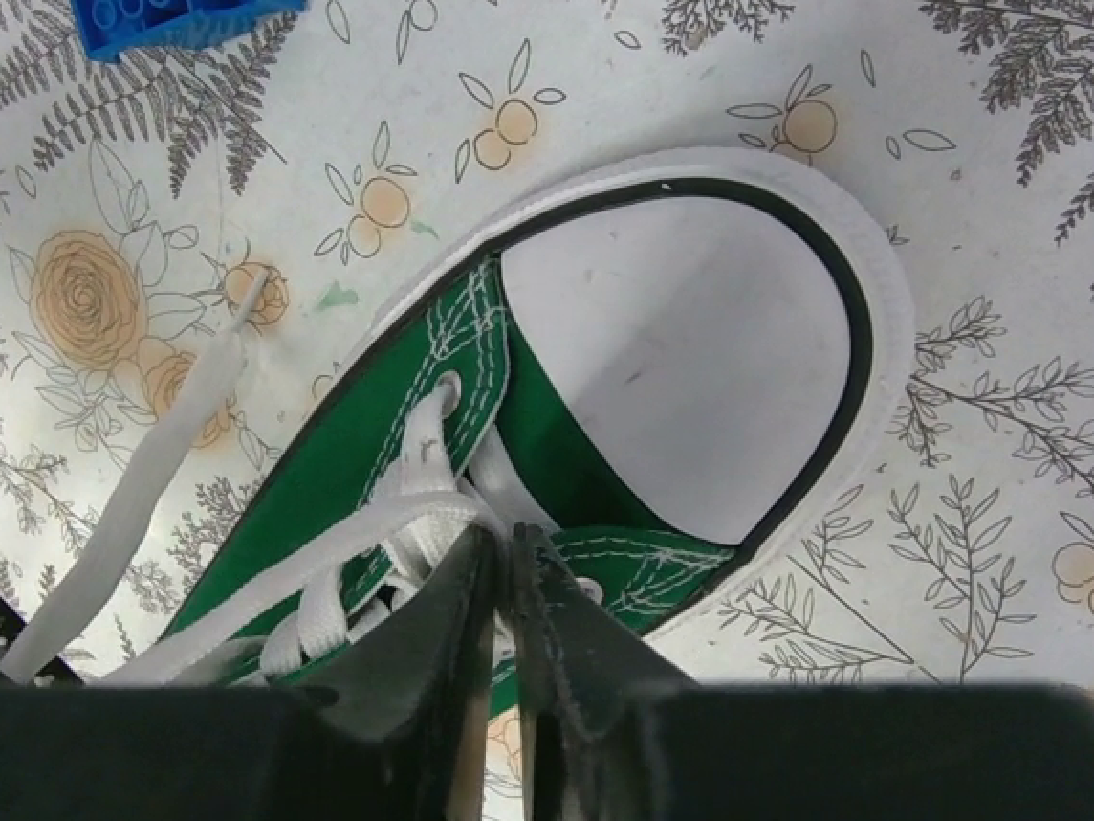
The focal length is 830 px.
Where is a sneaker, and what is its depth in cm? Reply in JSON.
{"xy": [620, 385], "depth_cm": 14.7}
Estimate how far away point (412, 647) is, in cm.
8.8
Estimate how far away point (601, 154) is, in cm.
17.7
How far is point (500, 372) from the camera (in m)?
0.155
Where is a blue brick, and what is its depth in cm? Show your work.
Position in the image: (186, 8)
Opposite edges: (75, 15), (262, 15)
Apparent size = 262 − 75 = 187 px
Actual size ≈ 4.3 cm
Distance = focal length × actual size / apparent size = 830 × 4.3 / 187 = 19.1 cm
